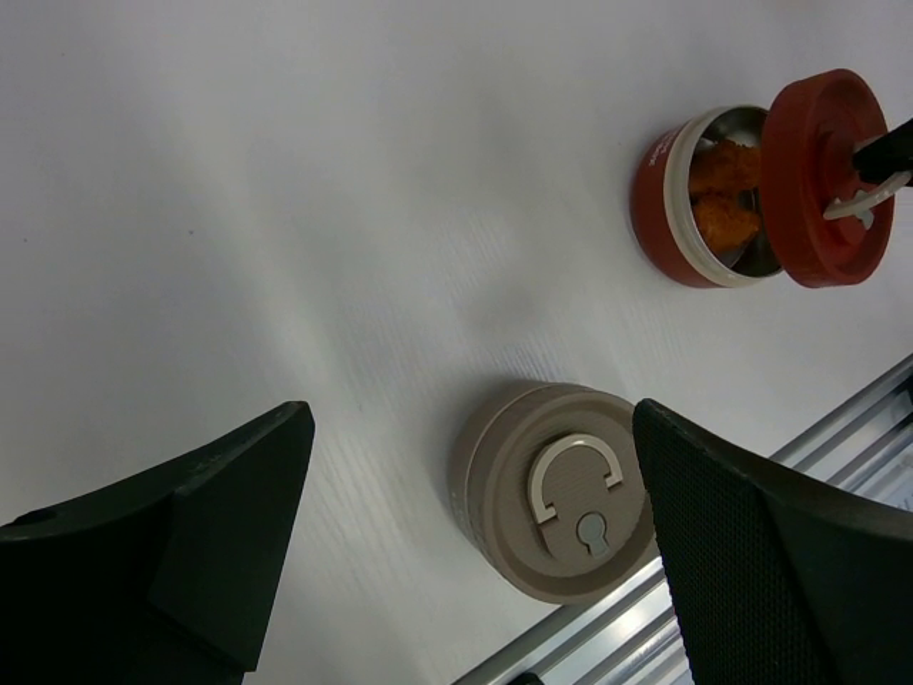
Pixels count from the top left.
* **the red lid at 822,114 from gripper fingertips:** 26.5cm
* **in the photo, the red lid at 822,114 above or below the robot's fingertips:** above
